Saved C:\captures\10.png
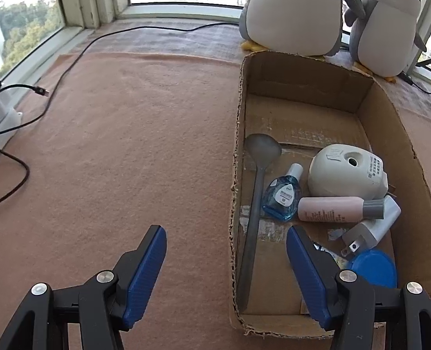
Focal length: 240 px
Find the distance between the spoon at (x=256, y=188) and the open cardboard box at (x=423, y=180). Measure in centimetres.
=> 15.4
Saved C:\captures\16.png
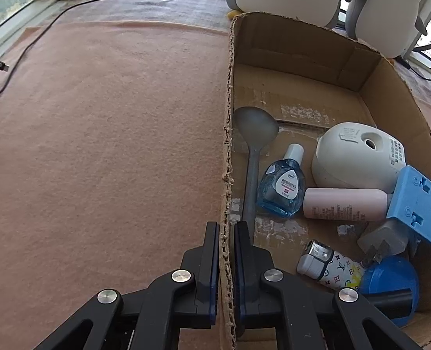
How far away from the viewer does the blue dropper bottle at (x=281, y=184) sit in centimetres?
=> 14.6
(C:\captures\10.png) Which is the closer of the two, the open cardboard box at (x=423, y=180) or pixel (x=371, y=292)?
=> pixel (x=371, y=292)
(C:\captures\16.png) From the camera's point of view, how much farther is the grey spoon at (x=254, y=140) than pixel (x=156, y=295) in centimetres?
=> 10.3
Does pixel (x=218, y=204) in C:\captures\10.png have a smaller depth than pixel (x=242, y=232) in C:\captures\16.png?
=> no
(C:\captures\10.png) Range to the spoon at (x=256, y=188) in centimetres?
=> 20.2
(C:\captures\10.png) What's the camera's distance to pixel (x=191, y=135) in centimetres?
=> 24.8
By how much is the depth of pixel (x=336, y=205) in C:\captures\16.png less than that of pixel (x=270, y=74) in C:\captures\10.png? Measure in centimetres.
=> 12.6
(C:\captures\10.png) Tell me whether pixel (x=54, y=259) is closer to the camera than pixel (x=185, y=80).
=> yes
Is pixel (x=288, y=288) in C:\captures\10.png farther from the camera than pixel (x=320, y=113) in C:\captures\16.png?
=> no
